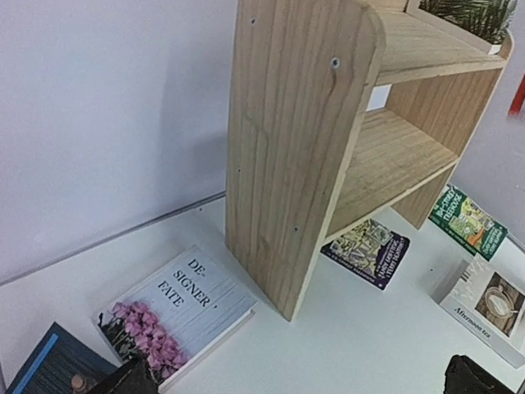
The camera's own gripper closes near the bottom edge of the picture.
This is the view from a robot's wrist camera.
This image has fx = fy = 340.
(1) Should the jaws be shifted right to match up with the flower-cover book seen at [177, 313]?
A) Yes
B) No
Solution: B) No
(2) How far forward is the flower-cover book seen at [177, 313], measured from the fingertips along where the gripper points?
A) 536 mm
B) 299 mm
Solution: B) 299 mm
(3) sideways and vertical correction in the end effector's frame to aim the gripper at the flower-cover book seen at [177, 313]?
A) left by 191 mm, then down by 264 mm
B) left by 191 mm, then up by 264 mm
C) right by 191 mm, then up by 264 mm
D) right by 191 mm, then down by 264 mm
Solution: A) left by 191 mm, then down by 264 mm
